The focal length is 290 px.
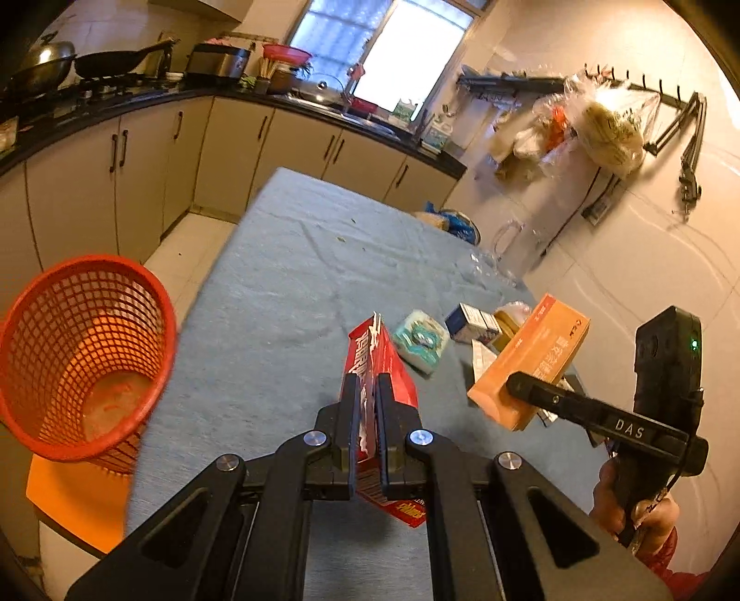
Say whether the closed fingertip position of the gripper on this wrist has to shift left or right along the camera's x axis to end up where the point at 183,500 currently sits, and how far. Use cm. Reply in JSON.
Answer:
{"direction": "left", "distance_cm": 4.7}

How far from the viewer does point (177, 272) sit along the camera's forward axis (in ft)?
3.63

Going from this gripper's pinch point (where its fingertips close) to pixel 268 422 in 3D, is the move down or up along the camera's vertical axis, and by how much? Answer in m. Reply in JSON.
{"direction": "down", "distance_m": 0.049}

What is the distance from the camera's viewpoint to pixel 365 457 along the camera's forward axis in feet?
0.32

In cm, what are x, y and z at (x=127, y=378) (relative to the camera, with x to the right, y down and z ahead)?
(-32.6, 9.6, 27.4)

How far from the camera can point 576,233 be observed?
69.7cm

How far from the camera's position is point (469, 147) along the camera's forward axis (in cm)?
139.6

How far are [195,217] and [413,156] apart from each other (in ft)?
4.28

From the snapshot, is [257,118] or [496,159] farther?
[257,118]

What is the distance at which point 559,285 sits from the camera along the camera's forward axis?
74.0 centimetres

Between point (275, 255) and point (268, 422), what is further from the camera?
point (275, 255)

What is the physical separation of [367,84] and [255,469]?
2.14 metres

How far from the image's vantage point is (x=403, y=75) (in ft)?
4.83

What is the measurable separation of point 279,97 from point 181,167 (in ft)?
2.00

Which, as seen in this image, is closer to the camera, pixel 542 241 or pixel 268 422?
pixel 268 422

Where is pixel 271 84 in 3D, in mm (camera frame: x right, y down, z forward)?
(-556, -1290, 1192)

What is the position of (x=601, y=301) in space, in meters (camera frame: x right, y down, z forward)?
(0.639, -0.018, 0.587)

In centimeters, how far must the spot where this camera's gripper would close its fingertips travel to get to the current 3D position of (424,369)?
17.4

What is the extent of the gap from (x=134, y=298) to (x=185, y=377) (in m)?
0.13

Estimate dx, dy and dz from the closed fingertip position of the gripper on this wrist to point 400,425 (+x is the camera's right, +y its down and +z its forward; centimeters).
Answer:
(1.1, 0.4, -4.1)

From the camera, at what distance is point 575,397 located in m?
0.14

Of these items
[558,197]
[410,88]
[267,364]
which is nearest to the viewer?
[267,364]

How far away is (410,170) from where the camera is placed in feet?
4.63

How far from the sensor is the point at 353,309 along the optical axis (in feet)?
1.06

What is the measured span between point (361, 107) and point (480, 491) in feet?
6.57

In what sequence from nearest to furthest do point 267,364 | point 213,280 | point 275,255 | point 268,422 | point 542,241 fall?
point 268,422
point 267,364
point 213,280
point 275,255
point 542,241

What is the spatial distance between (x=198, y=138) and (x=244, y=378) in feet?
4.88
